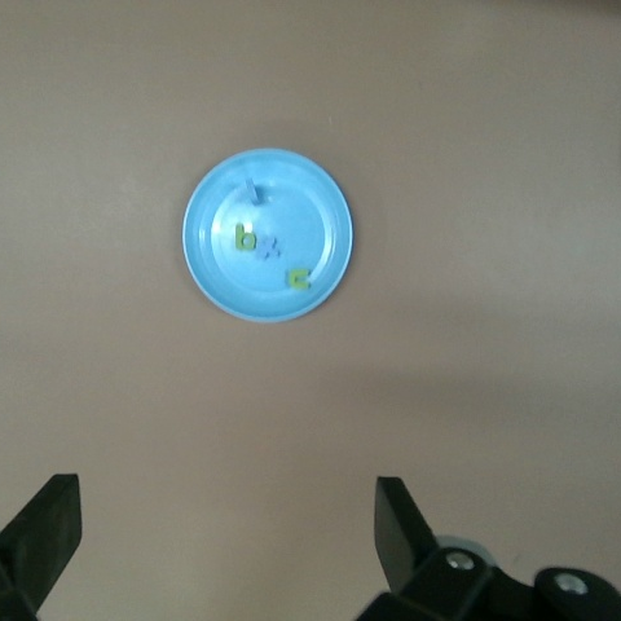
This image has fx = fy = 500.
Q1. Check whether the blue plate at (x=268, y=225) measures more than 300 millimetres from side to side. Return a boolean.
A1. false

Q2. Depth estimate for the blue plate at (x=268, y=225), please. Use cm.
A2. roughly 60.8 centimetres

